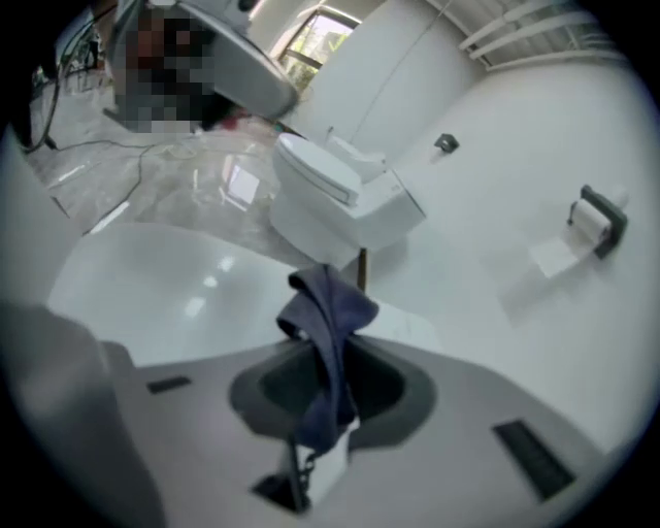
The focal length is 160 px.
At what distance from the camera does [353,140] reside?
1746mm

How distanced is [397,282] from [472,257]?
1.170ft

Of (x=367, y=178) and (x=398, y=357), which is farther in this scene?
(x=367, y=178)

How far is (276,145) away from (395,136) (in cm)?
185.0

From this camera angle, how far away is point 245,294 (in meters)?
0.154

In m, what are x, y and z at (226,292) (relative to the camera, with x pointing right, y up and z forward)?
(-0.112, -0.033, 0.143)

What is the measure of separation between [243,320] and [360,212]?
598 mm

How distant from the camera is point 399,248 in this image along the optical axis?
0.853 meters

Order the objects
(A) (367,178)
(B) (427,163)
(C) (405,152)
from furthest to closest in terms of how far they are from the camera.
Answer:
(C) (405,152) > (A) (367,178) > (B) (427,163)

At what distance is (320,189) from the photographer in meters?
0.577

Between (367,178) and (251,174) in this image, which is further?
(367,178)

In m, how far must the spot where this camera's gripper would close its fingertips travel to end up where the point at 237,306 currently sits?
0.098

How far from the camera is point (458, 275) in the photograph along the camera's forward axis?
476 millimetres

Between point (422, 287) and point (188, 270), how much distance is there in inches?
27.92

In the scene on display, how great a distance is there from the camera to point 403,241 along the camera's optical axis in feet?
2.790

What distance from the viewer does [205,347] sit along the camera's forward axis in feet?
0.349

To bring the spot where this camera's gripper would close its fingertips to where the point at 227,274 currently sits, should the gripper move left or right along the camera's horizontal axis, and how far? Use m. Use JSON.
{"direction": "left", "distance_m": 0.109}

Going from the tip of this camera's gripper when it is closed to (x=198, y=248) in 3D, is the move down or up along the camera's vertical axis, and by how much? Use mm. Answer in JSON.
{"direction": "up", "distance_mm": 67}

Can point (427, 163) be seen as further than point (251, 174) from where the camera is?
Yes

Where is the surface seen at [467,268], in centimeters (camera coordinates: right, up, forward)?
(48.1, -2.9, 45.4)

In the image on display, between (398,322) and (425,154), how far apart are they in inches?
62.85

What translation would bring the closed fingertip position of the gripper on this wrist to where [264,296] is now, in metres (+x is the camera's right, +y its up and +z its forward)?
(-0.070, 0.012, 0.058)

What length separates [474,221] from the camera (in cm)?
50.1

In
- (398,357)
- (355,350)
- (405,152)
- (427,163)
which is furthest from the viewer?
(405,152)

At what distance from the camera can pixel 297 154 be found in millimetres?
526

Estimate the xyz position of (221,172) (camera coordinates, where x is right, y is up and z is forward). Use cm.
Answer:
(-71.3, 56.1, 78.9)

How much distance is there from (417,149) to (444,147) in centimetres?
65.8
